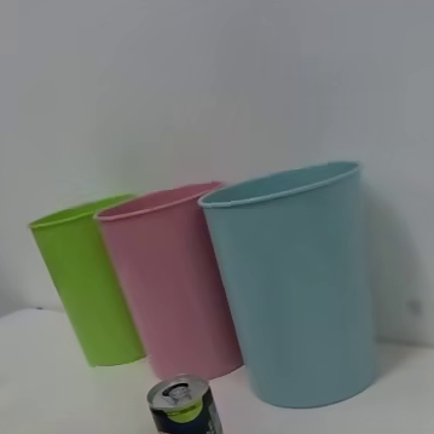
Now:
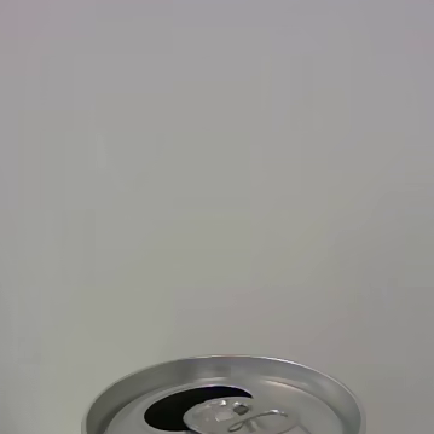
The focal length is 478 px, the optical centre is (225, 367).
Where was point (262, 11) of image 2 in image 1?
out of view
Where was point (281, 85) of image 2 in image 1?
out of view
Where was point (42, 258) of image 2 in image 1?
out of view
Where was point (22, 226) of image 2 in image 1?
out of view
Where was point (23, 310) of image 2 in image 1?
out of view
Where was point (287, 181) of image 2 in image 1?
out of view
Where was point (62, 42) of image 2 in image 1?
out of view
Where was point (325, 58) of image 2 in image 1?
out of view
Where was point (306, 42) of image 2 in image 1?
out of view
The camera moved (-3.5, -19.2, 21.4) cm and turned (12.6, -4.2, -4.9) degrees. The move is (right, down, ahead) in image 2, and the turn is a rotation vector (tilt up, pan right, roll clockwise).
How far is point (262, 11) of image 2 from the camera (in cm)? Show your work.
Match in image 1: out of view, so can't triangulate
Depth by eye ≈ 37.1 cm
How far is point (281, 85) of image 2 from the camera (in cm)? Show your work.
Match in image 1: out of view, so can't triangulate
Depth by eye ≈ 37.8 cm
